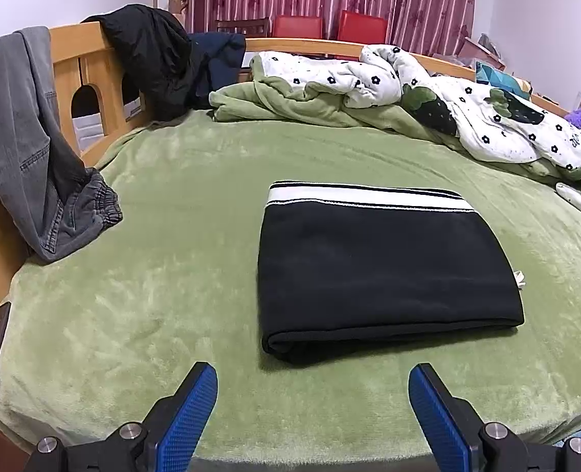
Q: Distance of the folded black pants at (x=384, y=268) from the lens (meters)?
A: 0.352 meters
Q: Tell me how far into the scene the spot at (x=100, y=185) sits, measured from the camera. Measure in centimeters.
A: 55.3 centimeters
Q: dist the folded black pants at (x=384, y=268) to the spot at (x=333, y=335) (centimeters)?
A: 11.5 centimeters
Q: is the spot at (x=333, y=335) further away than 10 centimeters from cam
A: yes
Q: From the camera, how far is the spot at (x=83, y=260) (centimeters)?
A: 40.8 centimeters
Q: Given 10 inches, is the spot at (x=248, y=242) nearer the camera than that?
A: no
